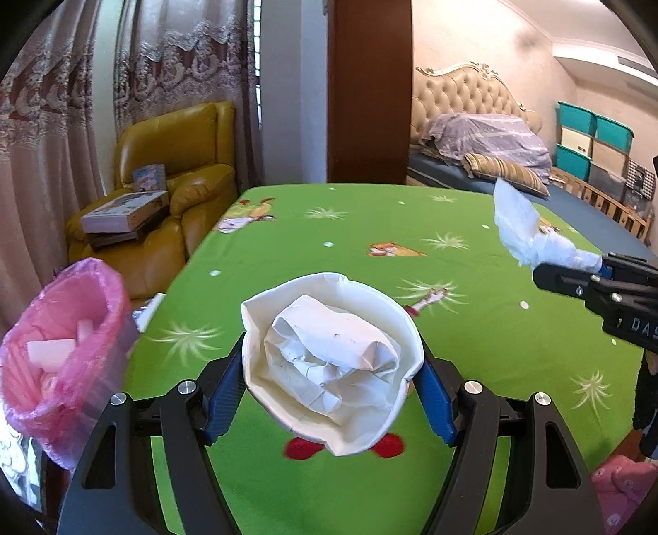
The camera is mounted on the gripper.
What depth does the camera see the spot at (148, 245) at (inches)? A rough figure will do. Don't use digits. Thirty-two inches
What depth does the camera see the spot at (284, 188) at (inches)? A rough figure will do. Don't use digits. Twenty-one inches
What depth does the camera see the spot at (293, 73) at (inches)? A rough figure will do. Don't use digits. Forty-six inches
